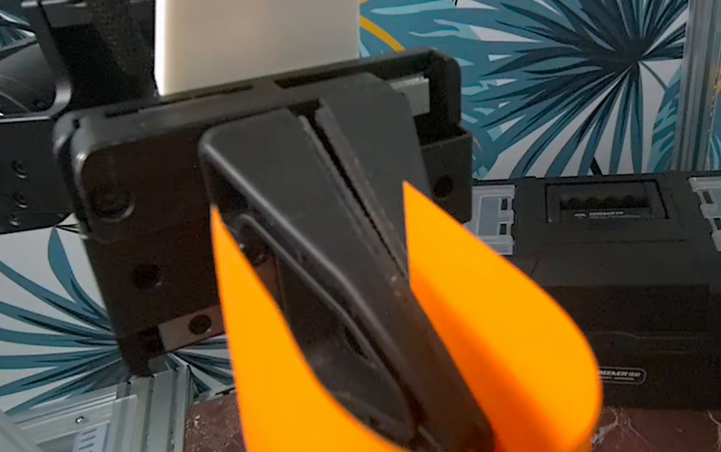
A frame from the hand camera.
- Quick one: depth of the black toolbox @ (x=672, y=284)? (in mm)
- 540 mm
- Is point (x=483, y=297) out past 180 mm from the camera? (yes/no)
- No
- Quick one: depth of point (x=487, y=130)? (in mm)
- 756 mm
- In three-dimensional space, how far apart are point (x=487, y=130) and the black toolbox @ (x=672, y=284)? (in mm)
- 301 mm
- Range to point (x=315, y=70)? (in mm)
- 152 mm
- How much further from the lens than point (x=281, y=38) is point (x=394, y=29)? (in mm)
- 526 mm
